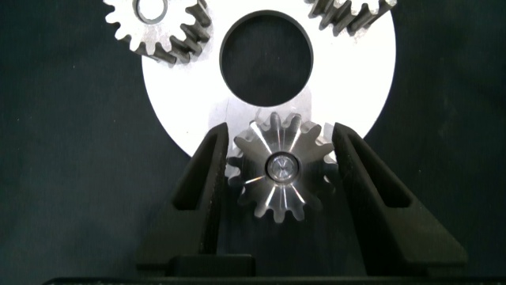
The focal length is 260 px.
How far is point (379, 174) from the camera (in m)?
0.092
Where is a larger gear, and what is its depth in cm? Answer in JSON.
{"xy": [281, 176], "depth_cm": 10.8}
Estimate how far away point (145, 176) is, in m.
0.156
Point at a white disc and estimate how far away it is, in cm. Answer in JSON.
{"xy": [182, 87], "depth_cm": 14.1}
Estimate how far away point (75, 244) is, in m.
0.164
